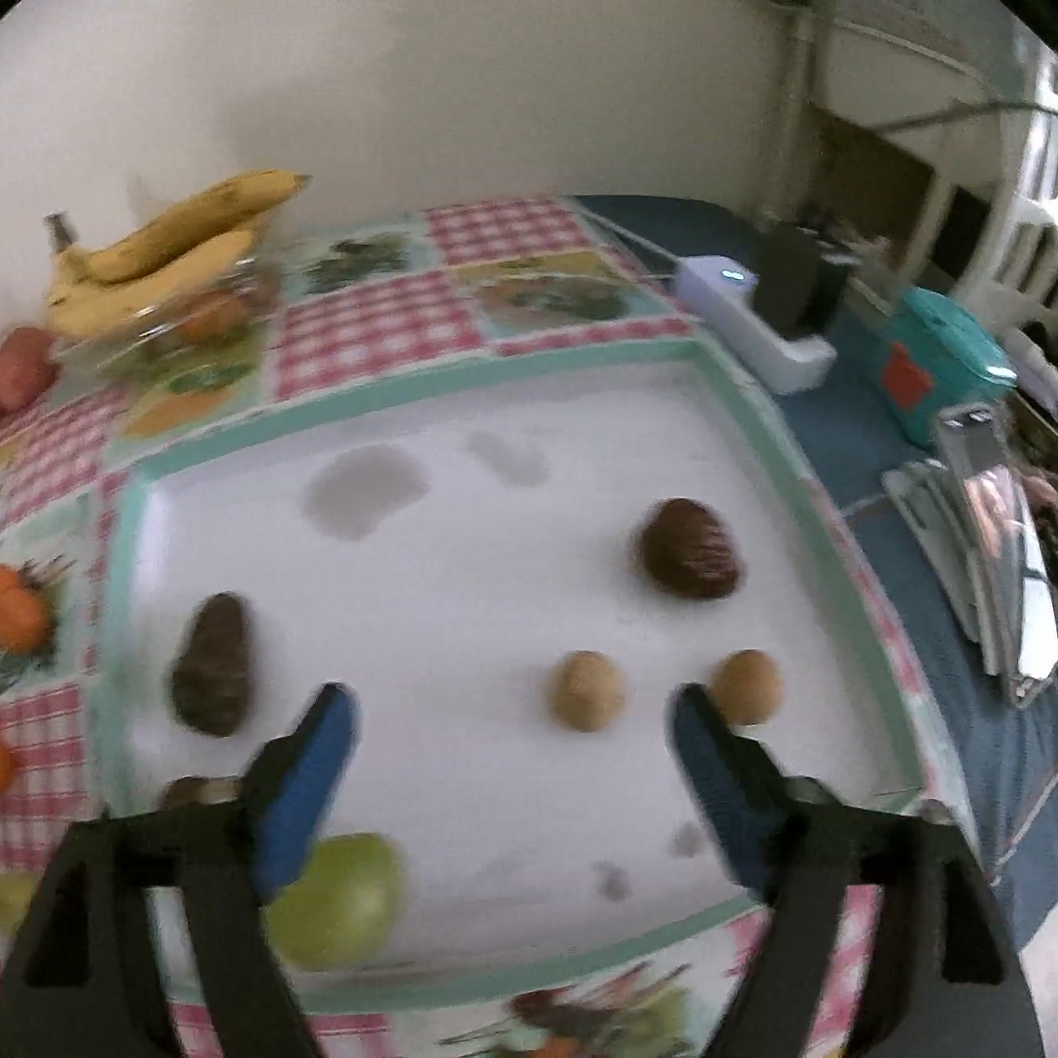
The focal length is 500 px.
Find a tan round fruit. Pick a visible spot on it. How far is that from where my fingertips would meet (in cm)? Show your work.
Where the fingertips would meet: at (513, 696), depth ≈ 12.9 cm
Tan round fruit: at (585, 696), depth ≈ 15.1 cm
Forward = object depth − fingertip depth = 15.1 − 12.9 = 2.2 cm
Right of the fingertips ≈ 2.3 cm
Down from the fingertips ≈ 0.6 cm
Distance = √(forward² + right² + down²) = √(2.2² + 2.3² + 0.6²) = 3.2 cm
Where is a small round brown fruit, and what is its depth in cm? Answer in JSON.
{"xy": [748, 681], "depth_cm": 15.2}
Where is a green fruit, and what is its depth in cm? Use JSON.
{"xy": [337, 916], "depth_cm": 10.8}
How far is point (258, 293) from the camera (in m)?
0.270
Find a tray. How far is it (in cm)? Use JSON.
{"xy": [422, 538], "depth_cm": 20.0}
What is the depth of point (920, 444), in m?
0.233
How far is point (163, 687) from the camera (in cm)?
16.9
